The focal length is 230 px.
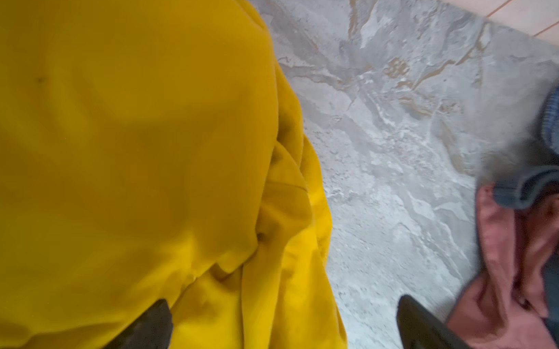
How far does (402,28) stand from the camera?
0.20 m

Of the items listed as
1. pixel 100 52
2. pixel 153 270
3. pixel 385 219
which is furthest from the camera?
pixel 385 219

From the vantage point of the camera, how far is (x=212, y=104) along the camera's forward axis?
103mm

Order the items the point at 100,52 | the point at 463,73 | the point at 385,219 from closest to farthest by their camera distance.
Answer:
1. the point at 100,52
2. the point at 385,219
3. the point at 463,73

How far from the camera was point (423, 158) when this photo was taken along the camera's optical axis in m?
0.19

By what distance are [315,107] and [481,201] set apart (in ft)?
0.55

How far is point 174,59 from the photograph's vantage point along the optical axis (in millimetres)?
96

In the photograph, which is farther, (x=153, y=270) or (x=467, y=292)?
(x=467, y=292)

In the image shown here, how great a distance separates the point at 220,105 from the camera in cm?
10.4

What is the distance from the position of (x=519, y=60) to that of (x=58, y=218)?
370mm

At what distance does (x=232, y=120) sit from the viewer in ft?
0.34

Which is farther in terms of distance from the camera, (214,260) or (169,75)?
(214,260)

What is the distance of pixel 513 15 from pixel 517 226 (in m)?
0.19

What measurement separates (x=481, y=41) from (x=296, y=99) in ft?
0.69

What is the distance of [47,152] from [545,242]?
0.32 m

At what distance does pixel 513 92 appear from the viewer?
220 mm

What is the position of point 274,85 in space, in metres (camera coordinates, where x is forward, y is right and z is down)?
(0.119, -0.003, -0.043)

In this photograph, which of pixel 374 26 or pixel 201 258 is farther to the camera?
pixel 374 26

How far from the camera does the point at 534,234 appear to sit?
0.18 metres

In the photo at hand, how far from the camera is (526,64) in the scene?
22.6 centimetres

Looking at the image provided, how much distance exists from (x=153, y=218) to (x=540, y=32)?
0.38 meters

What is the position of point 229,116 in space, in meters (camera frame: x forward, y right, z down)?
(0.105, -0.022, -0.025)

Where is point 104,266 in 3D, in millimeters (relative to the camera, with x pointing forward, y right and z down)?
(99, -75, 37)
